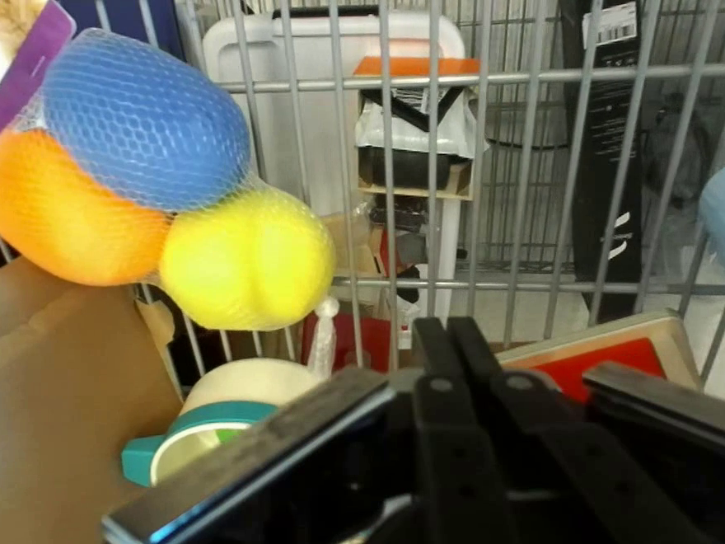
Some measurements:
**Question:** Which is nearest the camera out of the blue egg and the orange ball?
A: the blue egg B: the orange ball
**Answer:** A: the blue egg

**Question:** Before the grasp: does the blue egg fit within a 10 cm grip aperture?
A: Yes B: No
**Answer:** A: Yes

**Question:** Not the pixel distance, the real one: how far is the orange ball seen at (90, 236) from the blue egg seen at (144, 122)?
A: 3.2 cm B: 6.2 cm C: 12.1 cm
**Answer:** B: 6.2 cm

